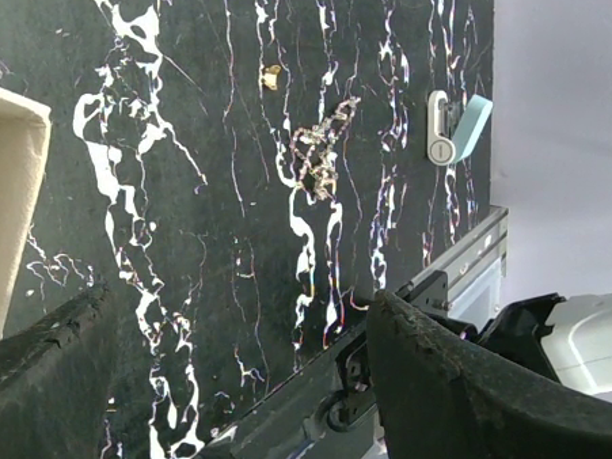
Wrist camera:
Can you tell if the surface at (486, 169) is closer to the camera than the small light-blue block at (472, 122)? No.
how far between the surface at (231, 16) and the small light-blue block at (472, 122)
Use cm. 27.9 cm.
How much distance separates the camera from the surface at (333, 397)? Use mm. 475 mm.
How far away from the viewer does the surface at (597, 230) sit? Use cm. 70.7 cm.
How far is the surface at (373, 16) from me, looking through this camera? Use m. 0.447 m.
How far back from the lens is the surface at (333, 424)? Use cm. 47.6 cm.
